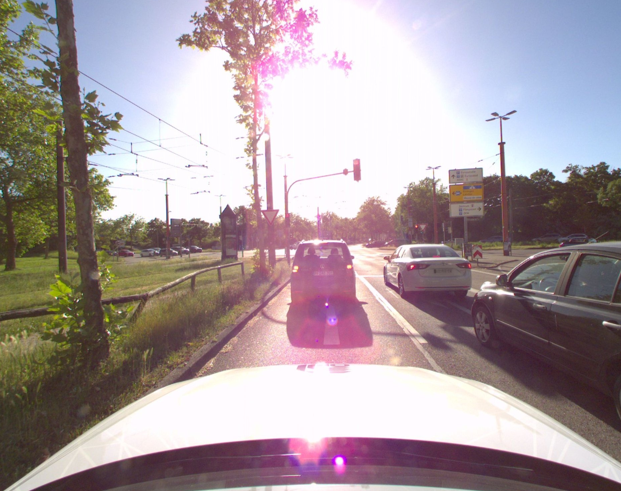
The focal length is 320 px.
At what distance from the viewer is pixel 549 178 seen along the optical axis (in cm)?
6318

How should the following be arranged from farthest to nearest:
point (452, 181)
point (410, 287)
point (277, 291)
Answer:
point (452, 181)
point (277, 291)
point (410, 287)

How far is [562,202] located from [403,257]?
69.0 metres

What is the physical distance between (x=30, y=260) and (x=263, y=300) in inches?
1969

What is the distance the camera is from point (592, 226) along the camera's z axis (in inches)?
2274

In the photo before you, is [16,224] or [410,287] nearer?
[410,287]

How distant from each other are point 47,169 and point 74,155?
26699 millimetres

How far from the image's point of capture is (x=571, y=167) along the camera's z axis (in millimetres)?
61516

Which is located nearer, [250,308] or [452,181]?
[250,308]

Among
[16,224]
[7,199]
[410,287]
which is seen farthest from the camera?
[16,224]

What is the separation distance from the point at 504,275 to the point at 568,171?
76302mm

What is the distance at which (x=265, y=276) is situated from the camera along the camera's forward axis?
12.4 meters

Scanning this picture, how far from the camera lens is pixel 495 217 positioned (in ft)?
206

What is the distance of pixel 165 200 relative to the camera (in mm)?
51714

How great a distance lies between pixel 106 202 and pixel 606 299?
117 feet

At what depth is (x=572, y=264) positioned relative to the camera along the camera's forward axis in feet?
10.6

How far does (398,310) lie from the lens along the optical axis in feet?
23.7

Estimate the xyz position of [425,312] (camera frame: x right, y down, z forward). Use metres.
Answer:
(2.51, 1.44, 7.03)

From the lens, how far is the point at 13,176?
25302 millimetres

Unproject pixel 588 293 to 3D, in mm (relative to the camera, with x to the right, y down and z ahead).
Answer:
(2798, 472, 3189)

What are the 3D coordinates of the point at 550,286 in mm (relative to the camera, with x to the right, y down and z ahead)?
(2578, 429, 3408)

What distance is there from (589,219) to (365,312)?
225 ft

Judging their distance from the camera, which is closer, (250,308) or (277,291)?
(250,308)
